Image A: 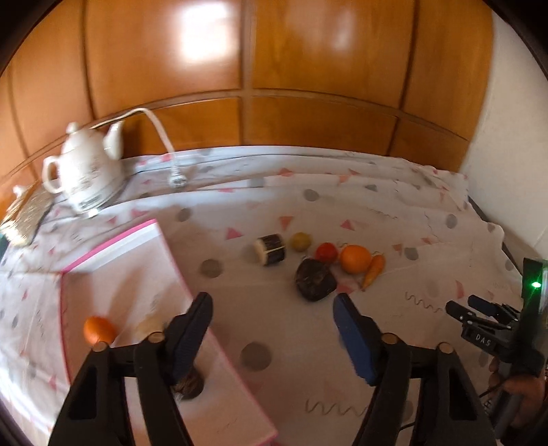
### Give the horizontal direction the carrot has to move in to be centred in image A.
left

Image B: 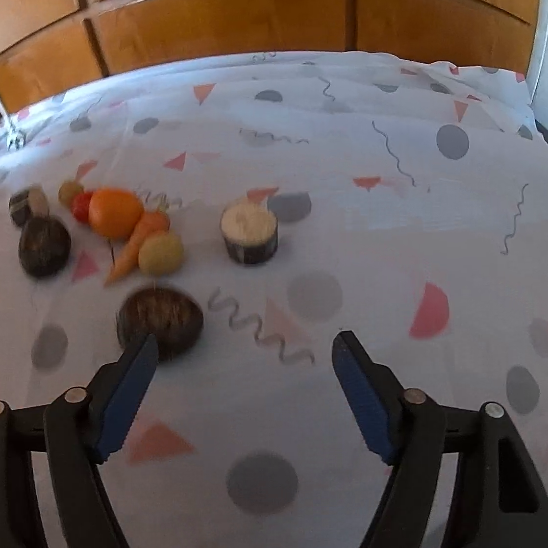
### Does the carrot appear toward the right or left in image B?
left

